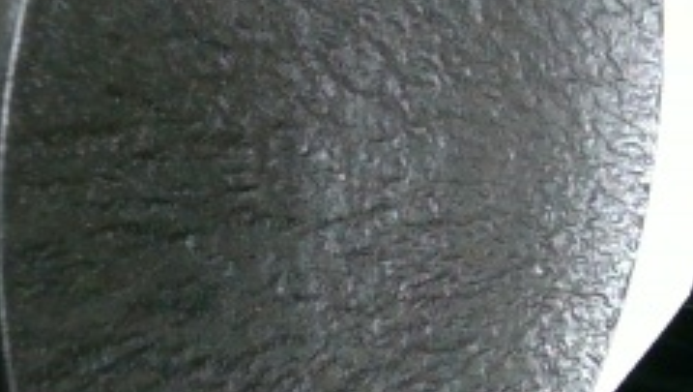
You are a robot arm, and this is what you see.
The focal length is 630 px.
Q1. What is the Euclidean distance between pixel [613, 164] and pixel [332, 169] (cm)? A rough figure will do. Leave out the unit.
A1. 12

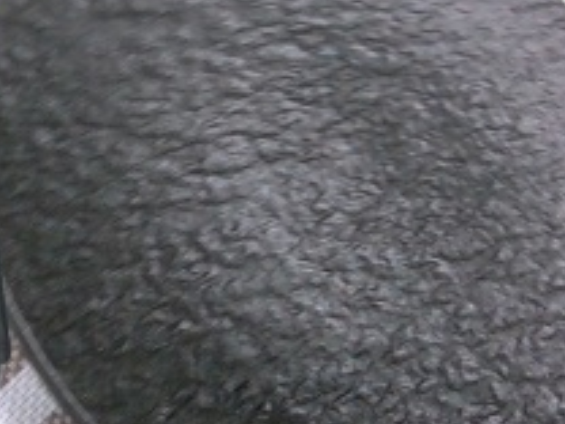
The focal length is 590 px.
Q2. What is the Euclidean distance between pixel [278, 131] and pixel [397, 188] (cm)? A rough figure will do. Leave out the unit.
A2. 4

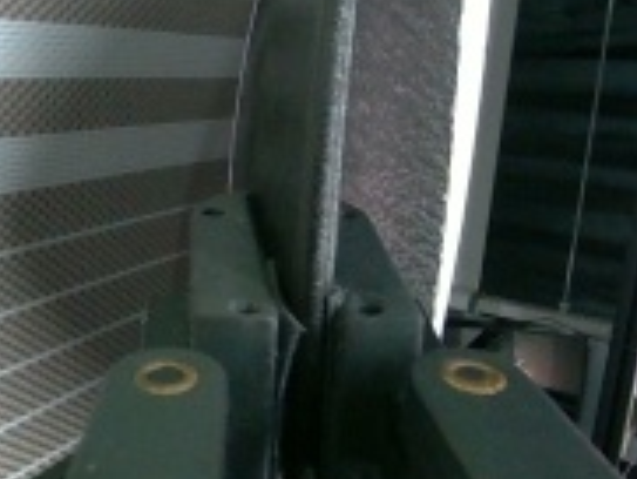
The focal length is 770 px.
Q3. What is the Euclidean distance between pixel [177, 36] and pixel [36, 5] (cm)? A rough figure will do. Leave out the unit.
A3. 5

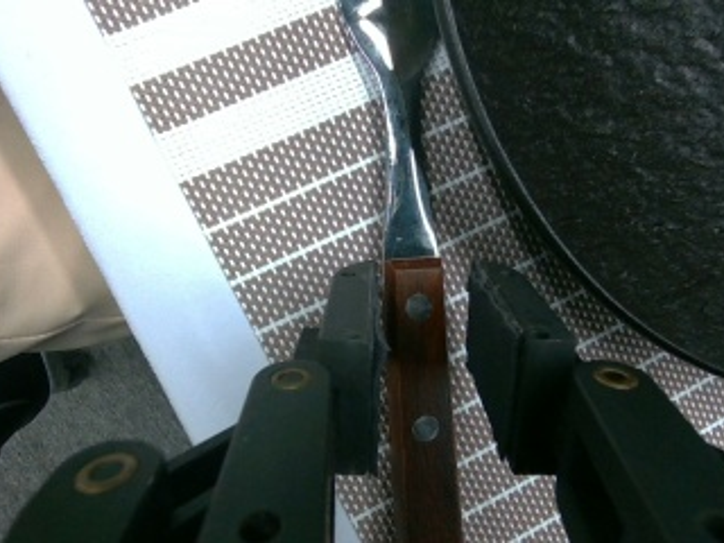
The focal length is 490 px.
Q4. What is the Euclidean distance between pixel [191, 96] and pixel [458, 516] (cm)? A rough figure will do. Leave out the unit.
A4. 10

